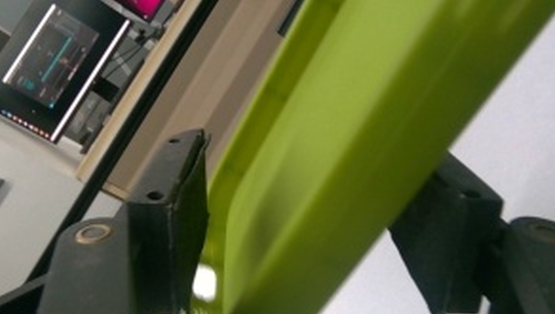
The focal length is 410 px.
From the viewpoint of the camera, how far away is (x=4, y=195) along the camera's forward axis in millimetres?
1222

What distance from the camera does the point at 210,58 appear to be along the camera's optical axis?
4.714 ft

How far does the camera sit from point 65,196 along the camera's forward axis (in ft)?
4.219

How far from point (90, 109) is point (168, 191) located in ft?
7.345

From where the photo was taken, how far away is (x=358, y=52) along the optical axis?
0.075 metres

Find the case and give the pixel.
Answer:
(382,71)

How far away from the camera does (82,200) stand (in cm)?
104.5

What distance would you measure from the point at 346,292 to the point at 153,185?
0.528ft

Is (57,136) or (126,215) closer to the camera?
(126,215)

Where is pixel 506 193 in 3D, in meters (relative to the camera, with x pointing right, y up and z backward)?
(0.095, -0.015, -0.178)

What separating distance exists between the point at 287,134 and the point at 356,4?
0.123 ft

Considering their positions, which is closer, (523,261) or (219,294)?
(523,261)

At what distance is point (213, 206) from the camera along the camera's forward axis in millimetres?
134

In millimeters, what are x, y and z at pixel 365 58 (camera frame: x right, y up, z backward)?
(15, 17, -70)

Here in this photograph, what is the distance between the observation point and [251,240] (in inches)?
3.40

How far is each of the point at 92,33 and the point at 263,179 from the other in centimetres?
179.6

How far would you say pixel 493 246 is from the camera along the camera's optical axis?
85mm

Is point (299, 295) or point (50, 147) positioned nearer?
point (299, 295)
